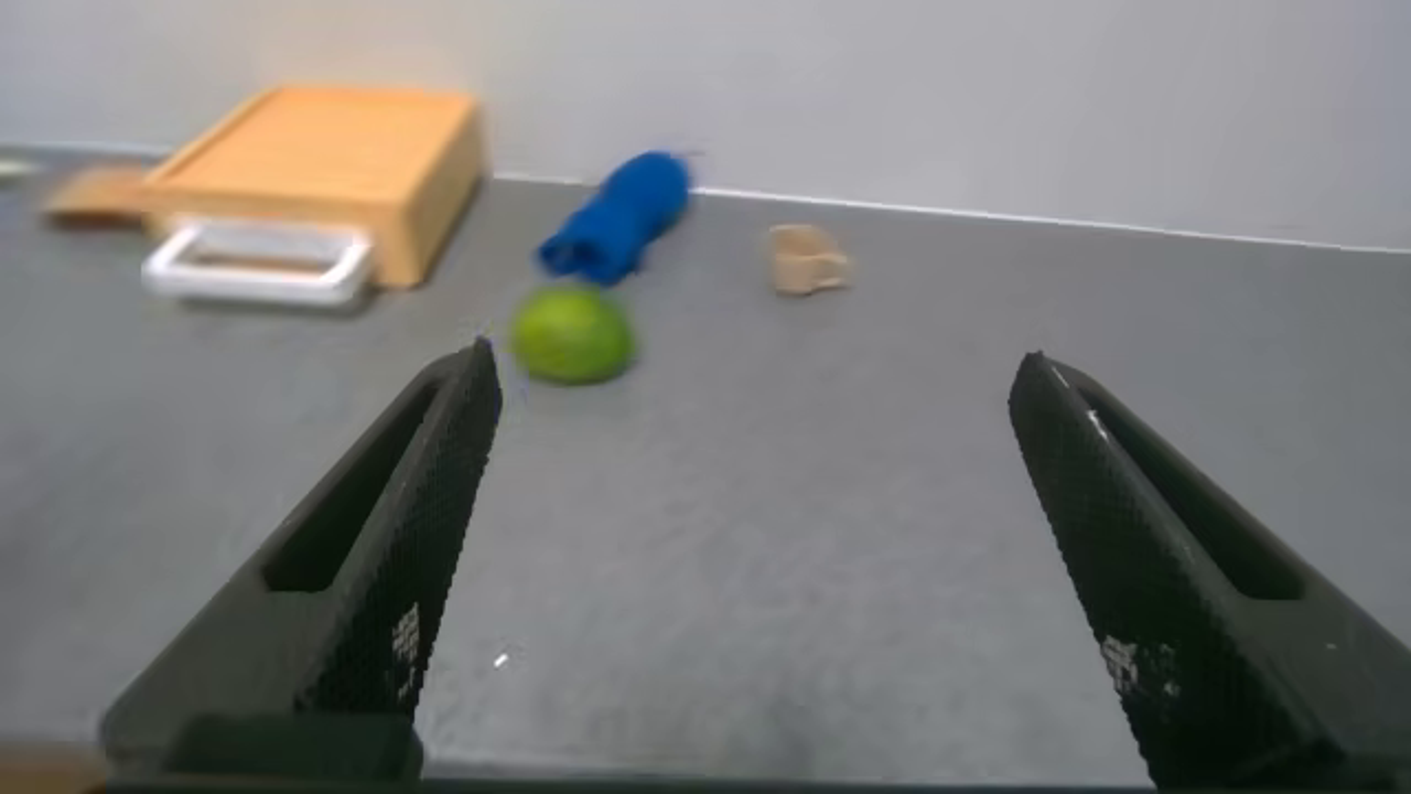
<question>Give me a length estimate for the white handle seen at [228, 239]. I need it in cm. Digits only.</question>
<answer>15.2</answer>
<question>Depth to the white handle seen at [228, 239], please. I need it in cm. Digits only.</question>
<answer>54.0</answer>
